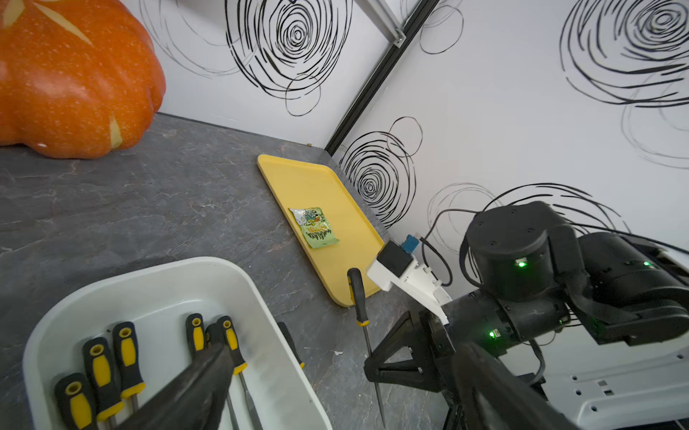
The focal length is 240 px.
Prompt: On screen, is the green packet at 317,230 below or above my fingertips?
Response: In the picture, the green packet at 317,230 is above the fingertips.

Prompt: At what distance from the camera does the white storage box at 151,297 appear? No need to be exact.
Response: That's 245 mm.

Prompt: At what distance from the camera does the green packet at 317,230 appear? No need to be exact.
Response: That's 518 mm.

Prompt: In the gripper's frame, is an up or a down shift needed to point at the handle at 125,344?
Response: To aim directly at the handle at 125,344, the end effector must shift, in its own frame, down.

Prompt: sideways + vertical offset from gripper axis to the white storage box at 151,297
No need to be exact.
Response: It's 194 mm to the left and 91 mm down in the gripper's frame.

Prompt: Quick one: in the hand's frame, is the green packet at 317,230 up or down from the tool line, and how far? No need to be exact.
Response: The up/down move of the end effector in its own frame that lines it up with the green packet at 317,230 is 170 mm down.

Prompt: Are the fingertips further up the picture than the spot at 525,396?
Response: Yes.

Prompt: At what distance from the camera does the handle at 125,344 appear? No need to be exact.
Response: That's 218 mm.

